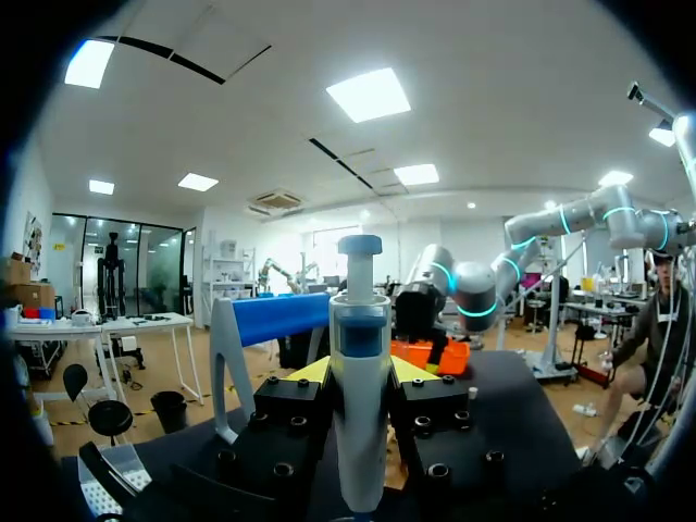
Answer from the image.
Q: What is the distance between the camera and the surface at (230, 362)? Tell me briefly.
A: Estimated at 26 centimetres.
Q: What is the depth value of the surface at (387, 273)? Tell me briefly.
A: Roughly 574 centimetres from the viewpoint.
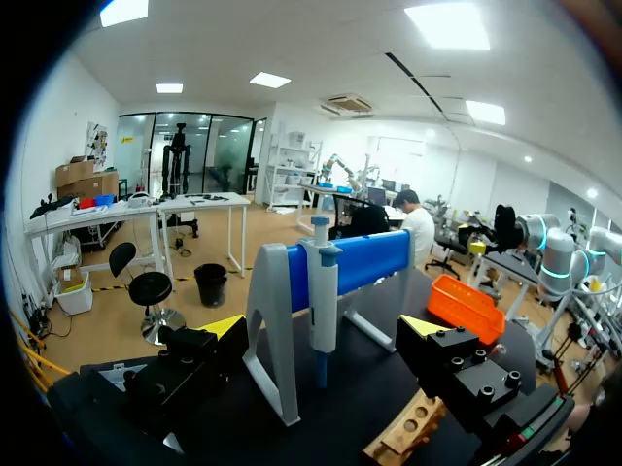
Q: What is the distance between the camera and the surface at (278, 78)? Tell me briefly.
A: Estimated at 252 centimetres.
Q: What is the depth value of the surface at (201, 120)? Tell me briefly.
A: Roughly 396 centimetres from the viewpoint.
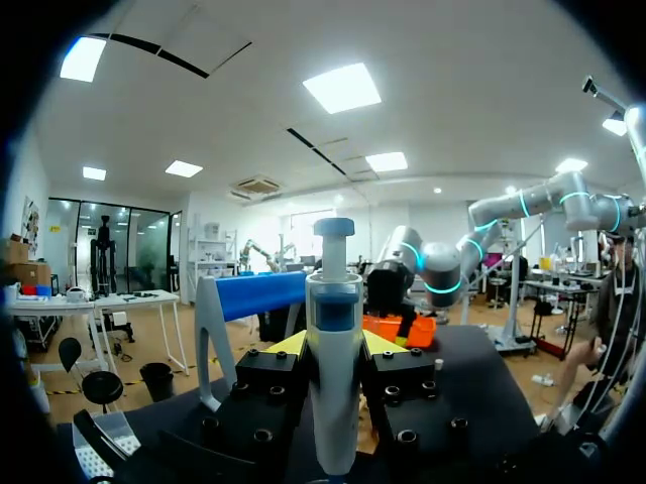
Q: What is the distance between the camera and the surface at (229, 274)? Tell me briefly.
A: Estimated at 466 centimetres.
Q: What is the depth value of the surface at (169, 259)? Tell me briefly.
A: Roughly 451 centimetres from the viewpoint.
